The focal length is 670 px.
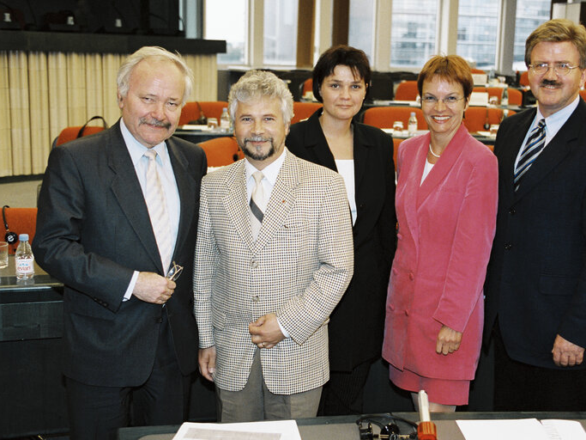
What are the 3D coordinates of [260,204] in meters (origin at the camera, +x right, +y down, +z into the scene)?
(-0.11, -0.05, 2.18)

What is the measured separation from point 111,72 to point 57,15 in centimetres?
113

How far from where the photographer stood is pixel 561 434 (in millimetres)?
1654

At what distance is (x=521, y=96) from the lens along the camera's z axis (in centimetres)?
1008

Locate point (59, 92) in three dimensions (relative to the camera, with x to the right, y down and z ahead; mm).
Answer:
(-2919, -1594, 8405)

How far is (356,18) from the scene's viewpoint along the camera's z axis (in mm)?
14941

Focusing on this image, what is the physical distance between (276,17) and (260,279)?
12724 millimetres

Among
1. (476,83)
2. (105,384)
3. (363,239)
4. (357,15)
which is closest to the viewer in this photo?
(105,384)

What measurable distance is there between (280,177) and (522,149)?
0.92 meters

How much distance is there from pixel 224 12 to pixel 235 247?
39.5 feet

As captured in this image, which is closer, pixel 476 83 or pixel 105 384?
pixel 105 384

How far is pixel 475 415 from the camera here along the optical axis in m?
1.77

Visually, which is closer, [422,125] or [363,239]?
[363,239]

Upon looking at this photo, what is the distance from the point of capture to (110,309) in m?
2.09

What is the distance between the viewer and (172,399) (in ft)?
7.42

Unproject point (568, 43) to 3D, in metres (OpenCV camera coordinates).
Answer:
(0.94, -0.60, 2.27)

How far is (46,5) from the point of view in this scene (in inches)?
375

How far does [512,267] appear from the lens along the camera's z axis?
2367 millimetres

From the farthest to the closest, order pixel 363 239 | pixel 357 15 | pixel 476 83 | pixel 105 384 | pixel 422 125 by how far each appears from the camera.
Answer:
pixel 357 15
pixel 476 83
pixel 422 125
pixel 363 239
pixel 105 384

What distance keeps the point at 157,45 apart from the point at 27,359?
6.85 m

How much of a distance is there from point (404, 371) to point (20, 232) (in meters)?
1.88

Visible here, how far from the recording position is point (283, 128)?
2.17 metres

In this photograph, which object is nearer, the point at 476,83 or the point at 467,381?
the point at 467,381
